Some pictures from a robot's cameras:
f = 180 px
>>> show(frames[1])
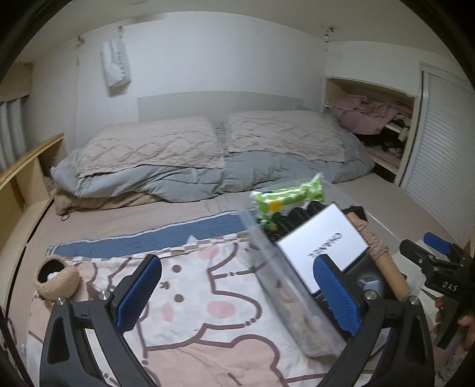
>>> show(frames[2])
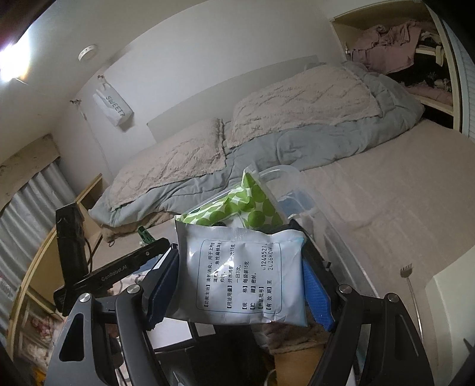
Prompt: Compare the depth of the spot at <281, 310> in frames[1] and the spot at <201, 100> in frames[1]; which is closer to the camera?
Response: The spot at <281, 310> in frames[1].

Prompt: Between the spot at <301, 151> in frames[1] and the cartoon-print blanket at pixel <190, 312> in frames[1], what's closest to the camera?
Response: Pretty sure it's the cartoon-print blanket at pixel <190, 312> in frames[1].

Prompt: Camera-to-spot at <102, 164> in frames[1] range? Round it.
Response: Somewhere near 58 cm.

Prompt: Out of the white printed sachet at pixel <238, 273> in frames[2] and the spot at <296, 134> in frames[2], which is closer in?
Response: The white printed sachet at pixel <238, 273> in frames[2] is the nearer one.

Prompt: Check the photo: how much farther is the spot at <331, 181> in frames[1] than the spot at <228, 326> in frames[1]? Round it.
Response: Estimated 51 cm.

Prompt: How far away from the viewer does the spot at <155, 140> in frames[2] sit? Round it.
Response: 102 cm or so.

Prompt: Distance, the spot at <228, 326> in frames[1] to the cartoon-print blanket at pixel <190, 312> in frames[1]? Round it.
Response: Close to 9 cm.

